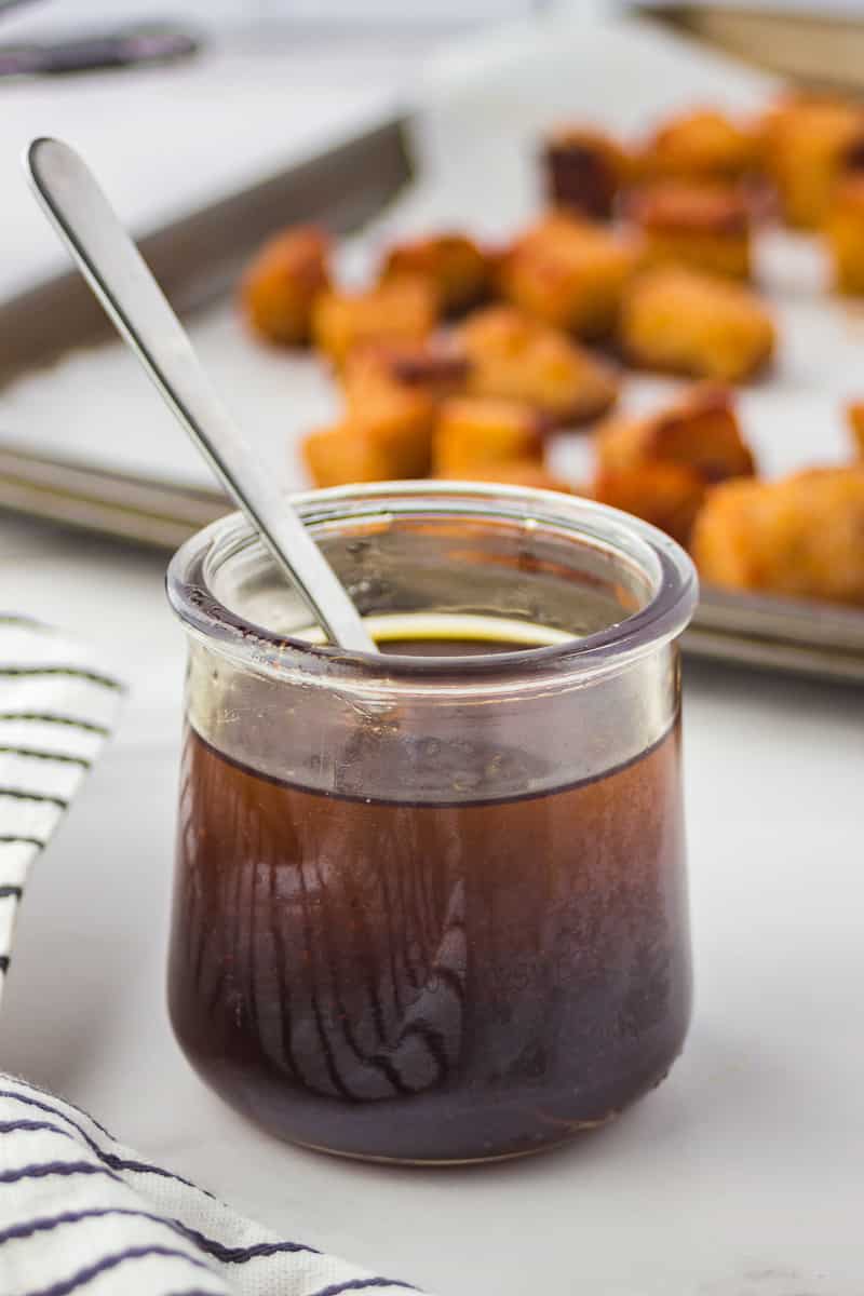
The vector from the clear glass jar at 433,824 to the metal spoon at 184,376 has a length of 7.4 cm.
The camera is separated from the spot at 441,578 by 43.5 cm.
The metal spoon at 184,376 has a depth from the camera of 39.7 cm.
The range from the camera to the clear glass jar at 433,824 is 37.6 cm.
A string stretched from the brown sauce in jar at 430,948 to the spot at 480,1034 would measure 1.5 cm.
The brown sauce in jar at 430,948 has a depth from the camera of 38.1 cm.
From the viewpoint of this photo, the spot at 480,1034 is 38.6 cm away.
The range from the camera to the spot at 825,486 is 58.9 cm.
